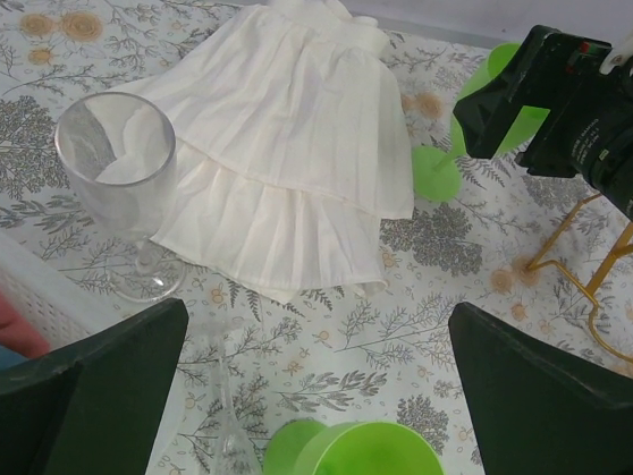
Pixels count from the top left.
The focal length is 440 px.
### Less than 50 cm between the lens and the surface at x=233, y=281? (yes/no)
yes

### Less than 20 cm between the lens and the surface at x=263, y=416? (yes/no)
no

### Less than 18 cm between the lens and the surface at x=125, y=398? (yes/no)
yes

